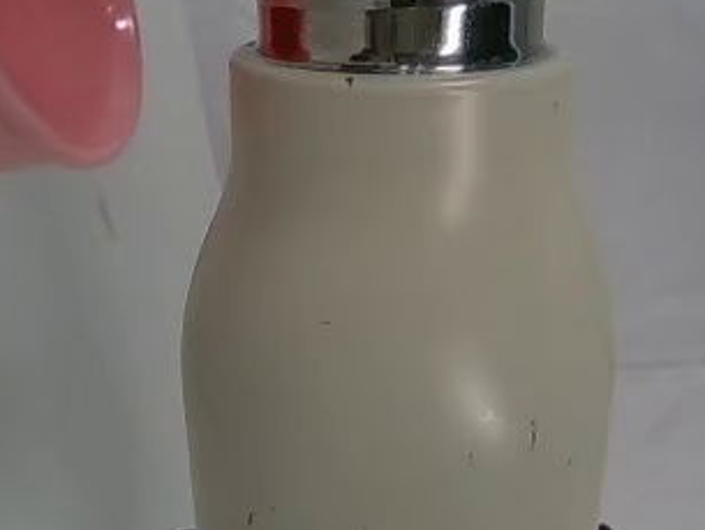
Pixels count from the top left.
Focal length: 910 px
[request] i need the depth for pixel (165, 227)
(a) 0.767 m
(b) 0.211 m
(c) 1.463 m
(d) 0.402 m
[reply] d
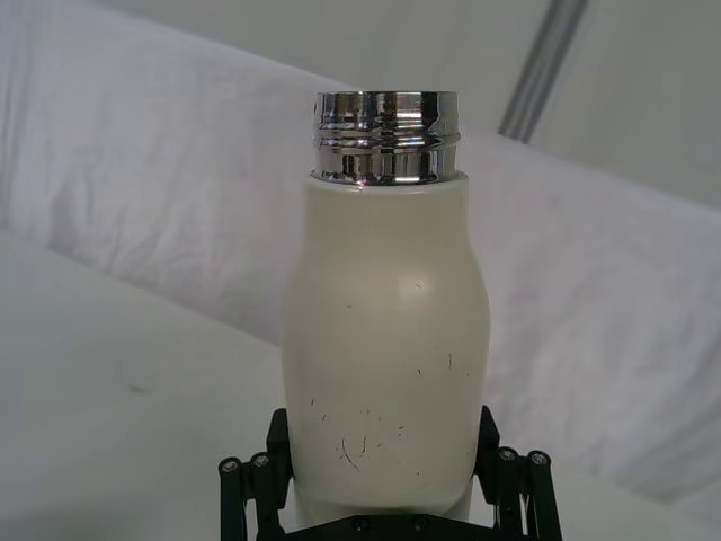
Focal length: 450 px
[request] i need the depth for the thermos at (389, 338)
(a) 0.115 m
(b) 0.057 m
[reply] a
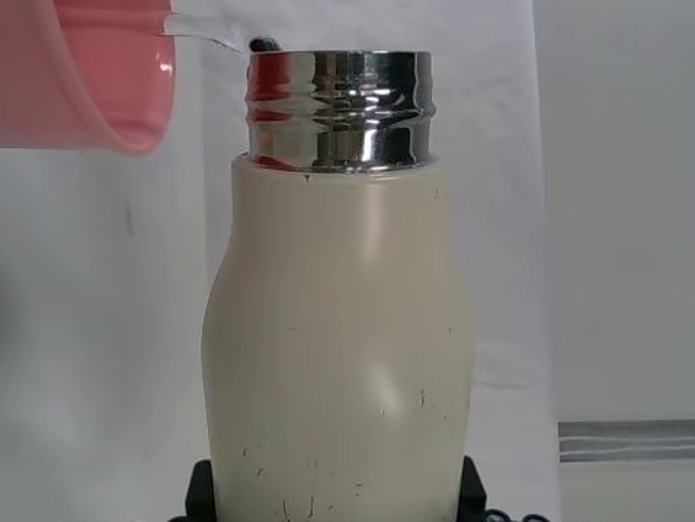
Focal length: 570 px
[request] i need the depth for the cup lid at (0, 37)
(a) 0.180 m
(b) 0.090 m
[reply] b
